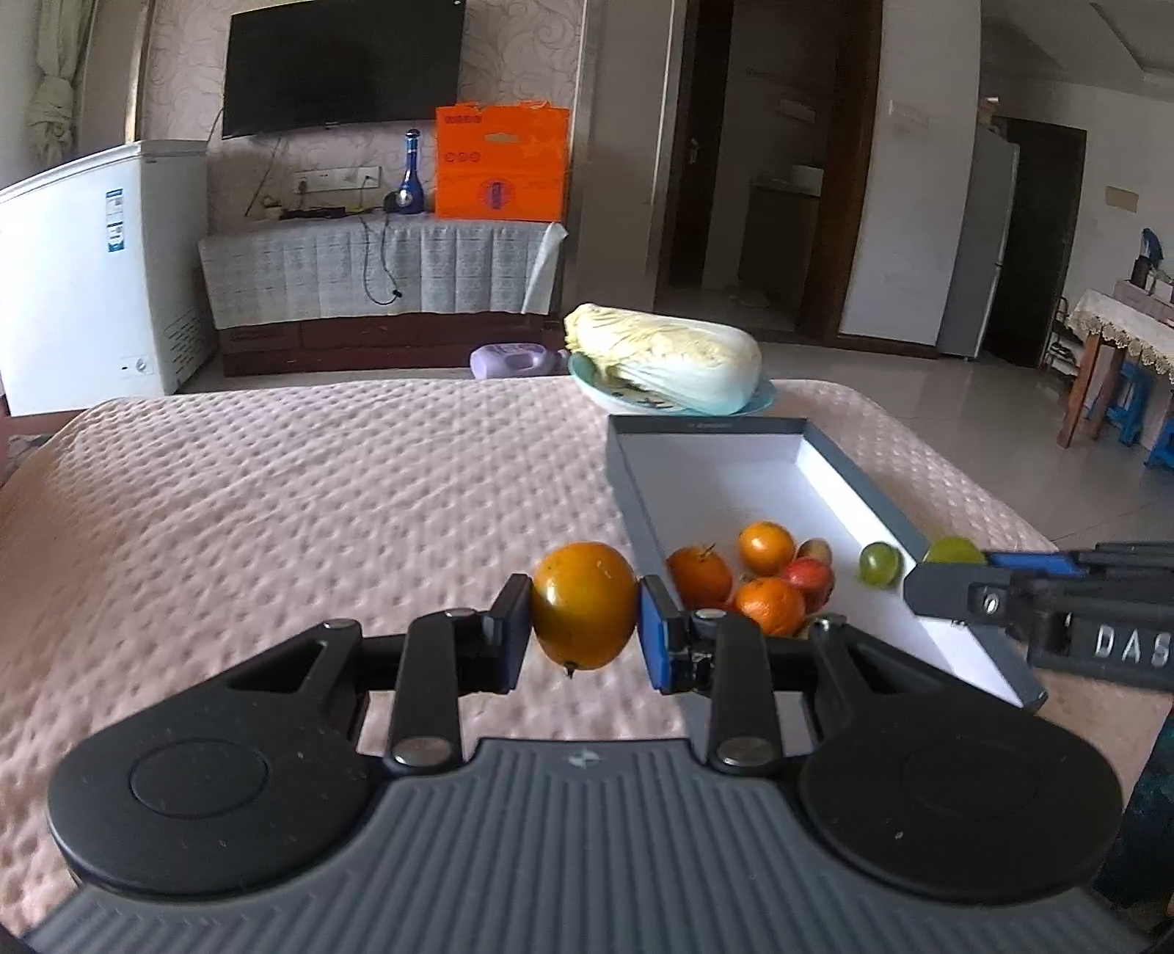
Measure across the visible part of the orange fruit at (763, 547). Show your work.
Physical size: about 3.1 cm
Edge pixels: (745, 563), (785, 528)
Size in the image = sqrt((785 - 745)^2 + (563 - 528)^2) = 53 px
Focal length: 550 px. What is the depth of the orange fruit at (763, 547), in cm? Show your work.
Depth = focal length * physical size / size in the image = 550 * 3.1 / 53 = 32.2 cm
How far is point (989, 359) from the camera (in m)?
3.07
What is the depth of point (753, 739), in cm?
6.2
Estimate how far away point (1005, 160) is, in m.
2.15
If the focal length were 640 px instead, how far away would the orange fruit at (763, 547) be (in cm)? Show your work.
Depth = focal length * physical size / size in the image = 640 * 3.1 / 53 = 37.4 cm
